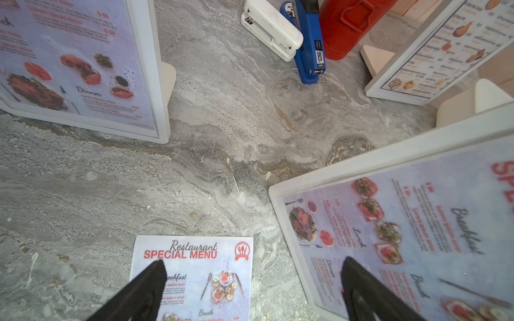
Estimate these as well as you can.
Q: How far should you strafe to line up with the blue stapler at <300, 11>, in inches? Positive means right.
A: 3.0
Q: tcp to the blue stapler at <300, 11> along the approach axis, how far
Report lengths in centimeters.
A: 29.2
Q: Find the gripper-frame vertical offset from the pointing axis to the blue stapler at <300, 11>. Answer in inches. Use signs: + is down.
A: -6.3
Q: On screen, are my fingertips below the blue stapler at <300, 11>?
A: yes
